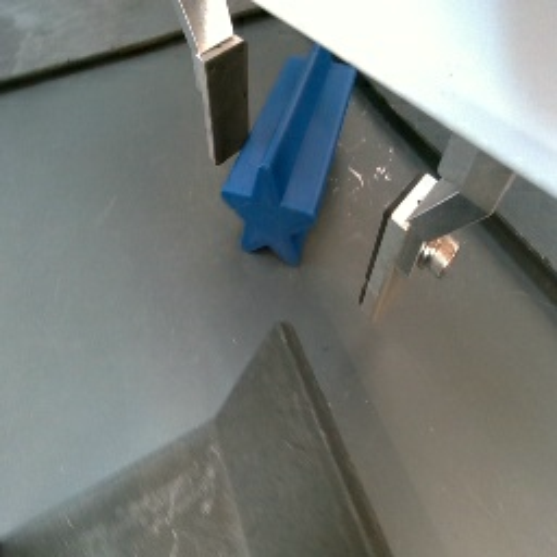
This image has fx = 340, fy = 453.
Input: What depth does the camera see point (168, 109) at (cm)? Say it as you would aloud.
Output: twenty-four centimetres
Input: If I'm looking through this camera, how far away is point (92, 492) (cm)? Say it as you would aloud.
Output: eleven centimetres
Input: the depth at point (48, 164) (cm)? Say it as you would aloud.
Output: twenty-one centimetres
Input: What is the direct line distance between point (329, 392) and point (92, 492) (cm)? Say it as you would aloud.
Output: nine centimetres
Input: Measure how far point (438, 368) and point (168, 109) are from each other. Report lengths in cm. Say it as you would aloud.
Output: twenty-one centimetres
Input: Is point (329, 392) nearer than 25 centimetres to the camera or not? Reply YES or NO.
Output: YES
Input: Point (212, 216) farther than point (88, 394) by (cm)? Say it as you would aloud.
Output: five centimetres
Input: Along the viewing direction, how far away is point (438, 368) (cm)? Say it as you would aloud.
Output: fourteen centimetres
